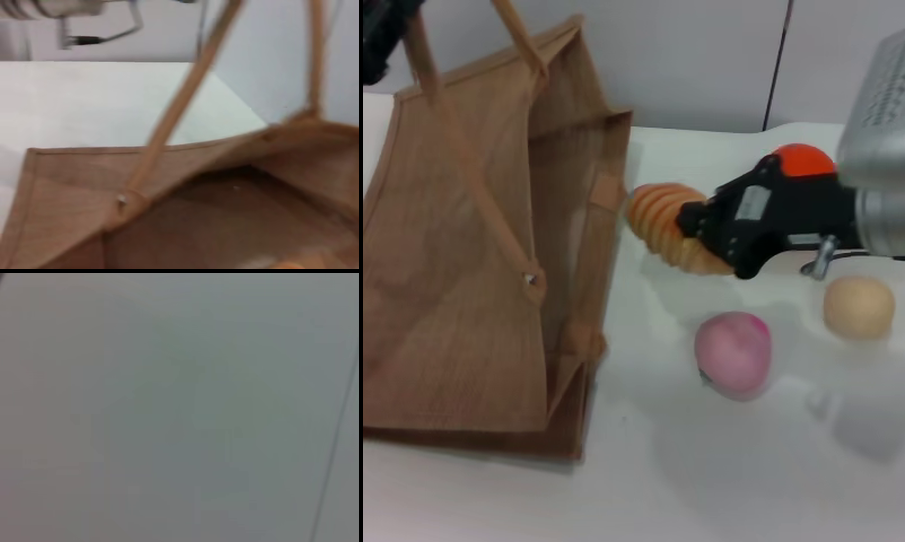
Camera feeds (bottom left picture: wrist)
Q: What's the z-distance of the point at (137,345) from the camera?
A: ~14.8 in
Q: What's the z-distance of the wall at (185,387) from the camera?
A: ~15.9 in
Q: What's the z-distance of the point at (52,443) from the camera?
A: ~13.1 in
Q: What's the z-distance of the point at (290,432) from the camera?
A: ~19.2 in
